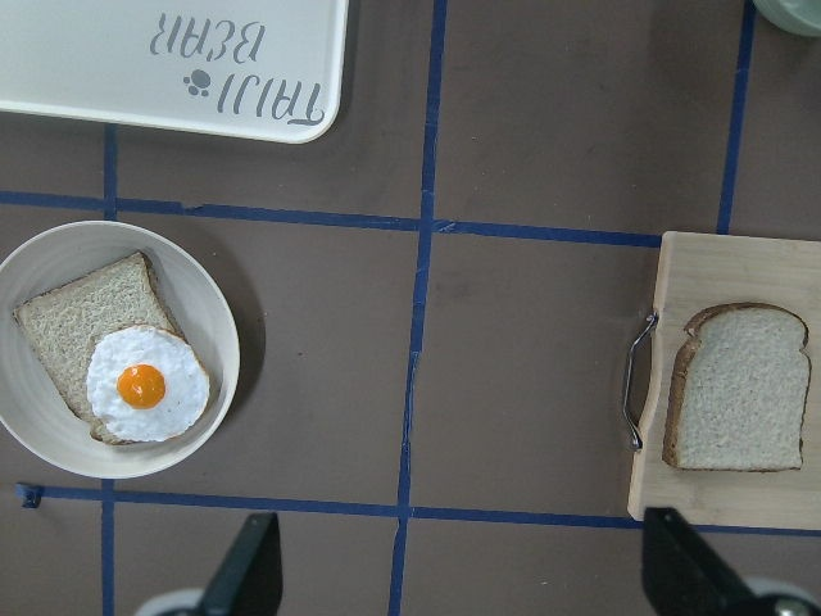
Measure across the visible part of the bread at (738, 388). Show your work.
Physical span ~ 13.4 cm
Opposite edges: (730, 469), (747, 303)
Span in pixels = sqrt((747 - 730)**2 + (469 - 303)**2) = 167 px
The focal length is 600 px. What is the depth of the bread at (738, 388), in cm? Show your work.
Distance from the camera = focal length * physical span / span in pixels = 600 * 13.4 / 167 = 48.1 cm
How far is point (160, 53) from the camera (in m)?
0.447
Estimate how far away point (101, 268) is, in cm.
45.2
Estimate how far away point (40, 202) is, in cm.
46.1
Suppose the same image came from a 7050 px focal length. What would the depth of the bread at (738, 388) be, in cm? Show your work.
Distance from the camera = focal length * physical span / span in pixels = 7050 * 13.4 / 167 = 565.7 cm
